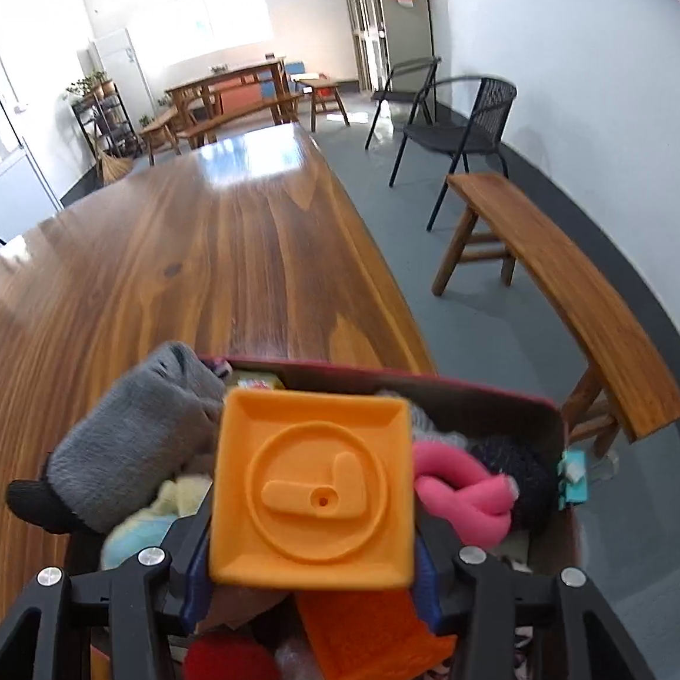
the orange cube at (311, 486) breadth (cm)	5
distance camera to the bench at (582, 299) (cm)	63
camera range to the orange cube at (311, 486) (cm)	9
